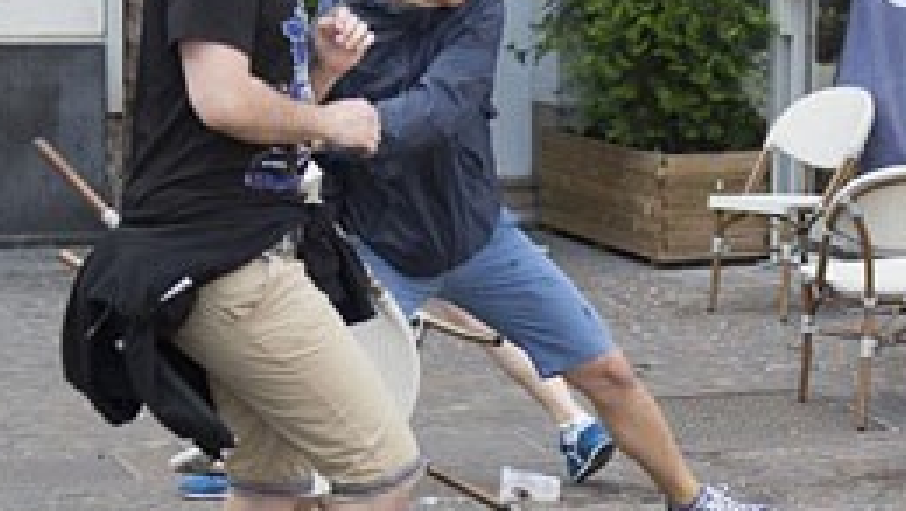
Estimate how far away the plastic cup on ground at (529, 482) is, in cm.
922.7
